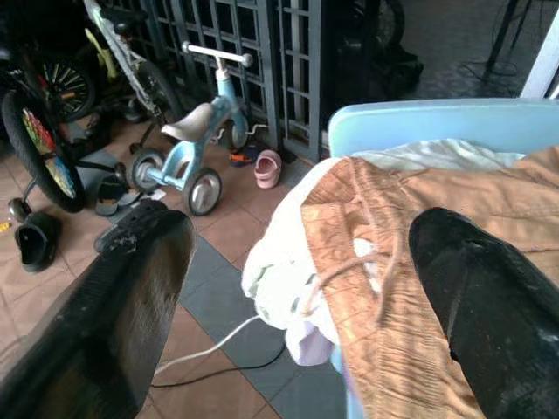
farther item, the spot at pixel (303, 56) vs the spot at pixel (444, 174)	spot at pixel (303, 56)
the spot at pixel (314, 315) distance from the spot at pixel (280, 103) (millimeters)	1085
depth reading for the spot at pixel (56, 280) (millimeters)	1029
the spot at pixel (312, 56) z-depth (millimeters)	1087
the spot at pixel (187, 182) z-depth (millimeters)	1095
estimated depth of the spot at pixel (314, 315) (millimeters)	305
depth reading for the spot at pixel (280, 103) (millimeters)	1281
